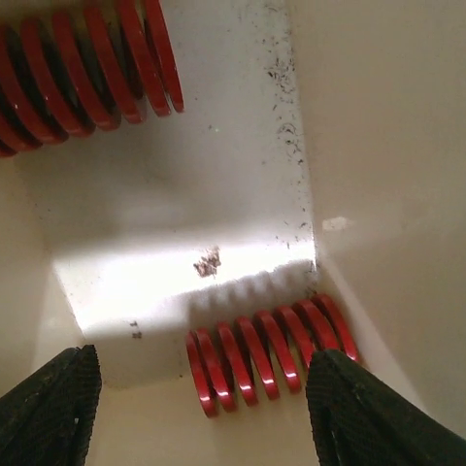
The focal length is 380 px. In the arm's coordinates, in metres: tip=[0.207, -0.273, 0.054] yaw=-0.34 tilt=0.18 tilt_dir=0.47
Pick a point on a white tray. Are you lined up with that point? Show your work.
White tray: at (394, 146)
Where the gripper would land: (193, 289)
Offset right in the image ~ 0.040 m
Offset up in the image ~ 0.055 m
Image right, in the arm's axes = (cos(yaw), sin(yaw)) = (cos(-0.34), sin(-0.34)) = (0.943, -0.333)
Image up, in the arm's axes = (-sin(yaw), cos(yaw)) = (0.333, 0.943)
Move = offset right * image right + offset up * image up = 0.040 * (0.943, -0.333) + 0.055 * (0.333, 0.943) = (0.056, 0.039) m
Goal = tip + move = (0.207, -0.273) + (0.056, 0.039) = (0.263, -0.234) m
Length of the move = sqrt(0.056**2 + 0.039**2) = 0.068 m
Lined up (within 0.02 m)? 0.068 >= 0.02, so no
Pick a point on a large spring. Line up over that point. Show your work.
Large spring: at (58, 73)
Where the gripper would land: (193, 289)
Offset right in the image ~ -0.035 m
Offset up in the image ~ 0.073 m
Image right, in the arm's axes = (cos(yaw), sin(yaw)) = (cos(-0.34), sin(-0.34)) = (0.943, -0.333)
Image up, in the arm's axes = (-sin(yaw), cos(yaw)) = (0.333, 0.943)
Move = offset right * image right + offset up * image up = -0.035 * (0.943, -0.333) + 0.073 * (0.333, 0.943) = (-0.009, 0.080) m
Goal = tip + move = (0.207, -0.273) + (-0.009, 0.080) = (0.198, -0.193) m
Length of the move = sqrt((-0.009)**2 + 0.080**2) = 0.081 m
Already lined up (within 0.02 m)? 0.081 >= 0.02, so no
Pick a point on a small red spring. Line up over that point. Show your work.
Small red spring: at (267, 354)
Where the gripper would land: (193, 289)
Offset right in the image ~ 0.022 m
Offset up in the image ~ -0.014 m
Image right, in the arm's axes = (cos(yaw), sin(yaw)) = (cos(-0.34), sin(-0.34)) = (0.943, -0.333)
Image up, in the arm's axes = (-sin(yaw), cos(yaw)) = (0.333, 0.943)
Move = offset right * image right + offset up * image up = 0.022 * (0.943, -0.333) + (-0.014) * (0.333, 0.943) = (0.016, -0.021) m
Goal = tip + move = (0.207, -0.273) + (0.016, -0.021) = (0.223, -0.294) m
Length of the move = sqrt(0.016**2 + (-0.021)**2) = 0.026 m
Already lined up (within 0.02 m)? 0.026 >= 0.02, so no
